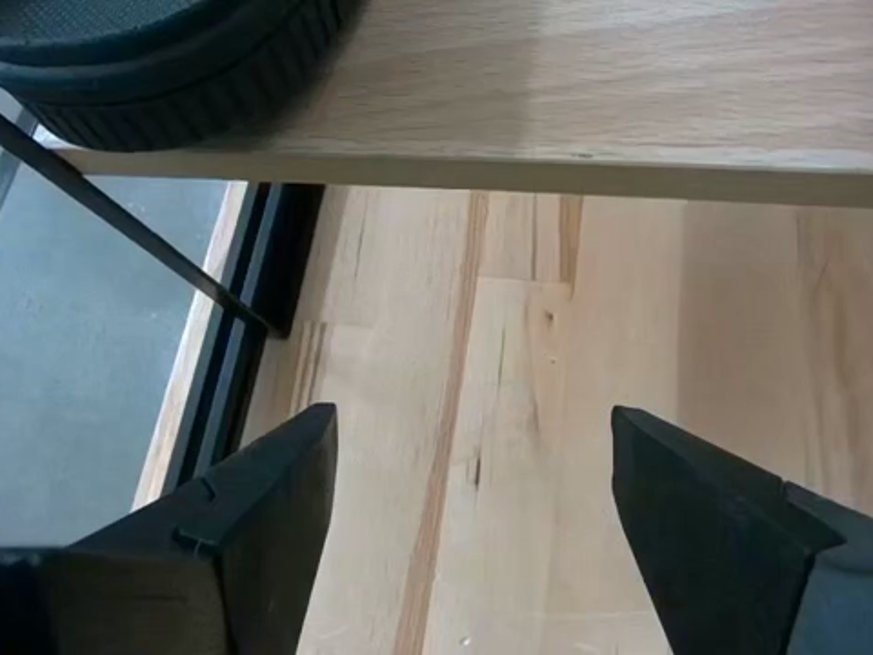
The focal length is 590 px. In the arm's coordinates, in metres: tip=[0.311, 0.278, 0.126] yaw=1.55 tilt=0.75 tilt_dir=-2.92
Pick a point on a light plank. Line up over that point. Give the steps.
Light plank: at (626, 91)
Spot straight below the gripper: (530, 502)
Gap right in the picture ≈ 0.033 m
Gap up in the picture ≈ 0.069 m
Picture right, in the arm's axes = (cos(yaw), sin(yaw)) = (cos(1.55), sin(1.55)) = (0.021, 1.000)
Picture up, in the arm's axes = (-sin(yaw), cos(yaw)) = (-1.000, 0.021)
Move = gap right × picture right + gap up × picture up = 0.033 × (0.021, 1.000) + 0.069 × (-1.000, 0.021) = (-0.068, 0.034) m
New position = tip + move = (0.311, 0.278) + (-0.068, 0.034) = (0.243, 0.312) m
Distance to move = √((-0.068)² + 0.034²) = 0.076 m
Lined up before moving (within 0.02 m)? 0.076 ≥ 0.02, so no
